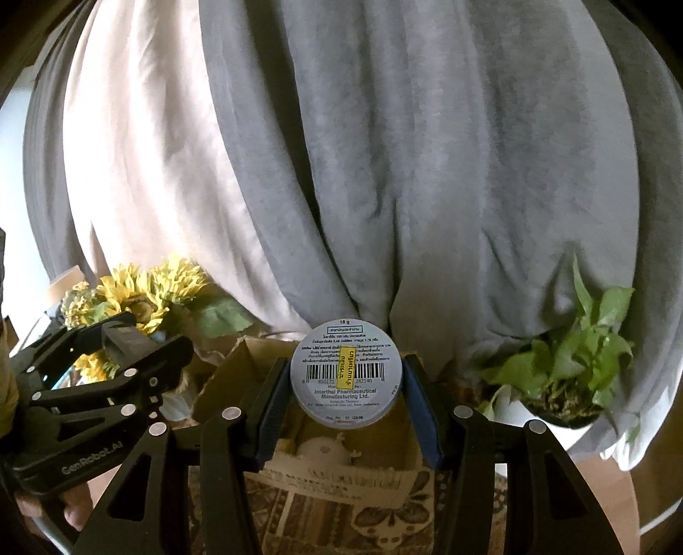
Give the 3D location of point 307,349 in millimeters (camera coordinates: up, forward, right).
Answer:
(-24, 111, -16)

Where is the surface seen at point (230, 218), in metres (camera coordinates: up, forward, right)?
(0.118, 0.378, -0.182)

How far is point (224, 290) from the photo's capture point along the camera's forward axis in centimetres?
38.5

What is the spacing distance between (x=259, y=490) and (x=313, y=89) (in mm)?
483

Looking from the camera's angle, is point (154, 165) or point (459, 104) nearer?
point (459, 104)

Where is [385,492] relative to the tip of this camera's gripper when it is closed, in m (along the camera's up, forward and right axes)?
(-0.151, 0.066, 0.036)

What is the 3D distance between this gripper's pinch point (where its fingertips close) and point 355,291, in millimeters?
227

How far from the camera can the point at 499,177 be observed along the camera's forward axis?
0.257m

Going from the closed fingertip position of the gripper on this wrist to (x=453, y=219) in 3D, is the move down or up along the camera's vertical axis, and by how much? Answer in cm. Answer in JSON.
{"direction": "up", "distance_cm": 10.6}

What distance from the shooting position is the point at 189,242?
0.341 meters

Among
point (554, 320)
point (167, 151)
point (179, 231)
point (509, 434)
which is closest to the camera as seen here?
point (509, 434)

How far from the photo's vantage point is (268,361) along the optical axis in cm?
34.3

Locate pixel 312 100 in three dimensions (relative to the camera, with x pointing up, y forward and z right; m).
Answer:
(0.196, 0.213, -0.033)

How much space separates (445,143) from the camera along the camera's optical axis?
0.187m

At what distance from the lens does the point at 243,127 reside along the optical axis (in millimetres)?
232

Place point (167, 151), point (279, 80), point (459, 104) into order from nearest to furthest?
point (459, 104) → point (279, 80) → point (167, 151)

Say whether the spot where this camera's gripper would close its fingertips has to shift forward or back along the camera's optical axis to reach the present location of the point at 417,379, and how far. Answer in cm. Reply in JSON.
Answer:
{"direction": "back", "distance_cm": 3.8}

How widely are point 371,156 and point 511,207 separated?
0.179 meters

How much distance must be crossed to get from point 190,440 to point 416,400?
3.08 inches

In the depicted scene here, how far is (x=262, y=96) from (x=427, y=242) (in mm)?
229

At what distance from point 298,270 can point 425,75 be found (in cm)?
26.2

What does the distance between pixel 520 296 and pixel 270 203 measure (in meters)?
0.343

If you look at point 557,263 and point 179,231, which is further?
point 179,231

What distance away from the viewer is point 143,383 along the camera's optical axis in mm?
89

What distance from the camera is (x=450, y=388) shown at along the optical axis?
38.6 cm

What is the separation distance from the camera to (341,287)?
0.342 meters

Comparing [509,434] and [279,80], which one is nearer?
[509,434]
